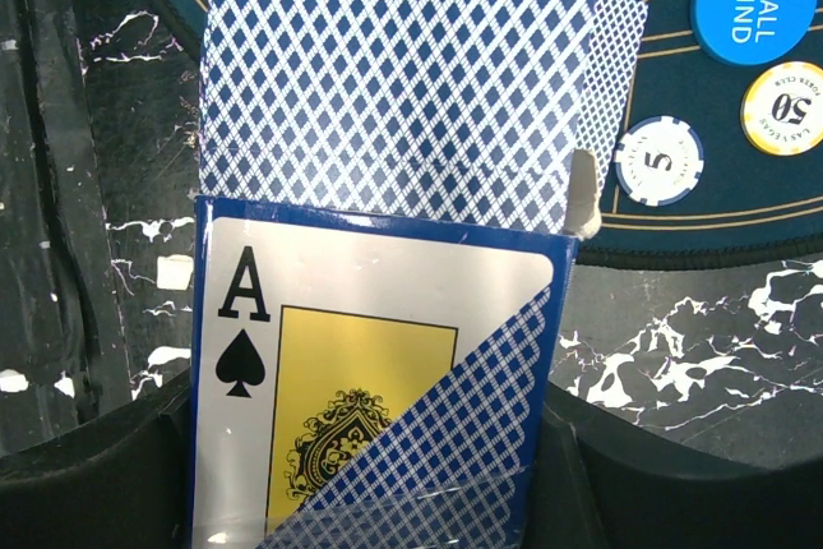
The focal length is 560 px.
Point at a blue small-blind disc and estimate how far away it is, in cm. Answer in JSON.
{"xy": [753, 13], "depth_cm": 23.6}
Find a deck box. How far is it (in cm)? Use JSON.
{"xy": [373, 358], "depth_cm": 9.6}
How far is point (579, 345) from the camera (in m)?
0.270
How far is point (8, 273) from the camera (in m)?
0.279
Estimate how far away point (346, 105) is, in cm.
9.1
